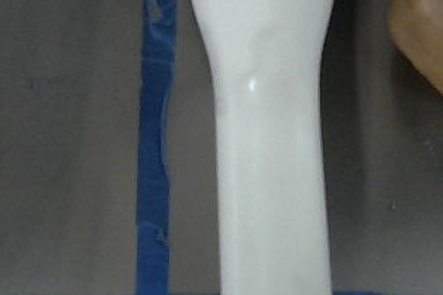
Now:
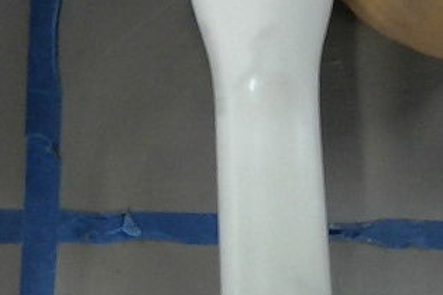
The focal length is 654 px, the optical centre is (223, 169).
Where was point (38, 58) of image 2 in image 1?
[148, 151]
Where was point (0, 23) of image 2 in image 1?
[112, 119]
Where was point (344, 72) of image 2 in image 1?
[435, 152]
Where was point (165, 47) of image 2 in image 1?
hidden
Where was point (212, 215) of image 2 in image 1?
hidden
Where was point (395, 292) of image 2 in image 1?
out of view
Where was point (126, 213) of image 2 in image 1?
out of view
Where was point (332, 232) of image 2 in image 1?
out of view
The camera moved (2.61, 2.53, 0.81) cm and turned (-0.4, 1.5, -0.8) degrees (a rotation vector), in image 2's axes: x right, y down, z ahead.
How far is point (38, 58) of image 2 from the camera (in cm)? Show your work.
Match in image 1: (148, 151)
Lens distortion: small
Corrected for the turn = (148, 151) rotated by (0.4, -1.5, 0.8) degrees = (131, 145)
Disparity in x = 131 - 38 = 93 px
Pixels from centre = 131 - 223 = -92 px
Depth = (focal length * move right - pixels from centre * move ahead) / disparity = (654 * 2.61 - (-92) * 0.81) / 93 = (1706.94 - (-74.52)) / 93 = 1781.46 / 93 = 19.2 cm
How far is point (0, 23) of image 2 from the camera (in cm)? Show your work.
Match in image 1: (112, 119)
Lens distortion: small
Corrected for the turn = (112, 119) rotated by (0.4, -1.5, 0.8) degrees = (95, 112)
Disparity in x = 95 - 0 = 95 px
Pixels from centre = 95 - 223 = -128 px
Depth = (focal length * move right - pixels from centre * move ahead) / disparity = (654 * 2.61 - (-128) * 0.81) / 95 = (1706.94 - (-103.68)) / 95 = 1810.62 / 95 = 19.1 cm
